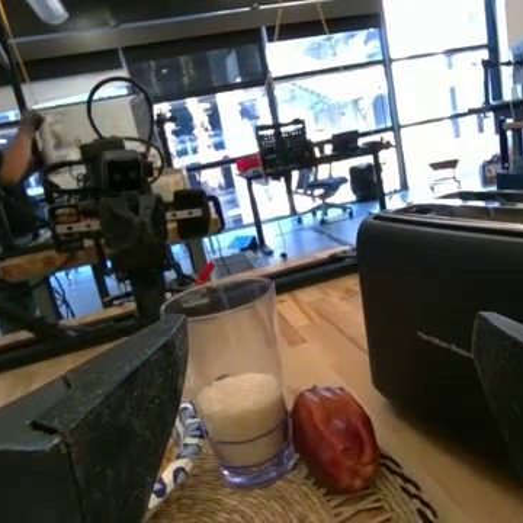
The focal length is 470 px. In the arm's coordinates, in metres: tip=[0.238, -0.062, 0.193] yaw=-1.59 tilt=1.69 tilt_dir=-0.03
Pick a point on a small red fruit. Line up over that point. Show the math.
Small red fruit: at (333, 435)
Spot straight below the gripper: below the picture
Error right in the picture ≈ -0.011 m
Error up in the picture ≈ 0.184 m
Picture right, in the arm's axes = (cos(yaw), sin(yaw)) = (cos(-1.59), sin(-1.59)) = (-0.019, -1.000)
Picture up, in the arm's axes = (-sin(yaw), cos(yaw)) = (1.000, -0.019)
Move = error right * picture right + error up * picture up = -0.011 * (-0.019, -1.000) + 0.184 * (1.000, -0.019) = (0.184, 0.008) m
Target = tip + move = (0.238, -0.062) + (0.184, 0.008) = (0.422, -0.054) m
Length of the move = sqrt(0.184^2 + 0.008^2) = 0.184 m
Lined up already (within 0.02 m)? 0.184 >= 0.02, so no
